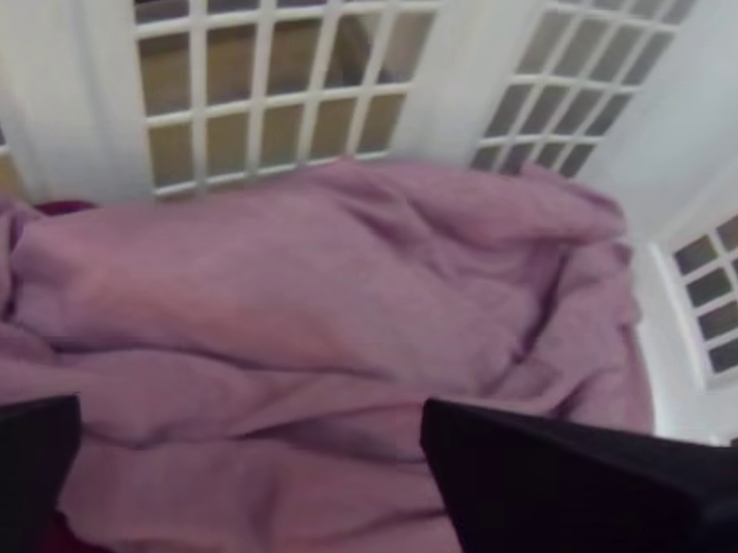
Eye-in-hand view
Between the white basket at <31, 4> and pixel <607, 160>, how much farther out is the latter? Tell me briefly. 18.0 cm behind.
Between pixel <538, 550> and pixel <543, 120>, how much farther out is the latter? Tell me briefly. 18.8 cm behind.
Between pixel <676, 12> and pixel <676, 135>, how much farther out is the latter? Tell me briefly. 6.3 cm behind.
Which is at a greater distance from the camera, pixel <579, 466> or pixel <651, 121>? Tell me briefly. Pixel <651, 121>, I'd say.
What's the straight distance from pixel <543, 120> over to the white basket at <31, 4>? Tell me briefly. Somewhere around 22.2 cm.
